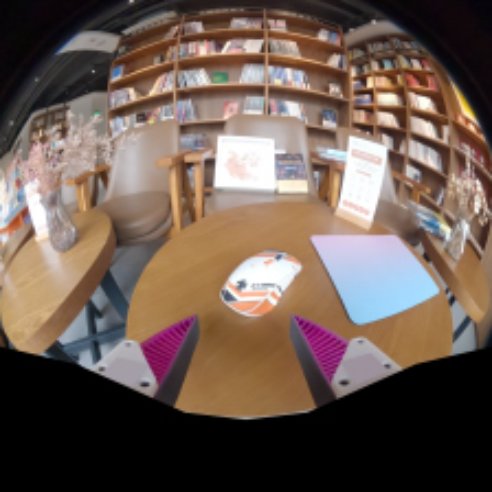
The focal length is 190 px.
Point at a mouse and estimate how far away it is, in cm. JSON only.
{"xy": [258, 286], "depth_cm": 21.6}
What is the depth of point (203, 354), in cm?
17.6
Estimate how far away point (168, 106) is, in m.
1.384
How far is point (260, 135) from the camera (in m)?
0.887
